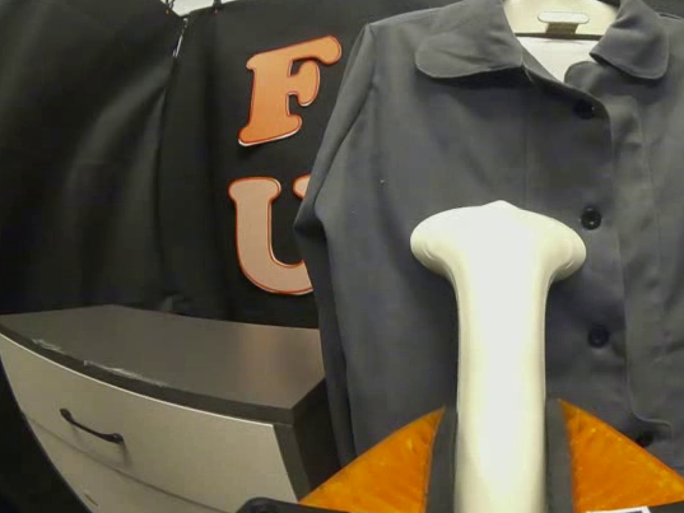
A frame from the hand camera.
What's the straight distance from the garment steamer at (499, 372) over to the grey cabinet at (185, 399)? About 29.3cm
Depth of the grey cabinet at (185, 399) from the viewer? About 32.4cm
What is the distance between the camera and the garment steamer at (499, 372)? About 12.7cm
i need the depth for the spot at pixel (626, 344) About 23.3cm
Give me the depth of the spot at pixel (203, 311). About 107.3cm
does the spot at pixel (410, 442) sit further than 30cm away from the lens No
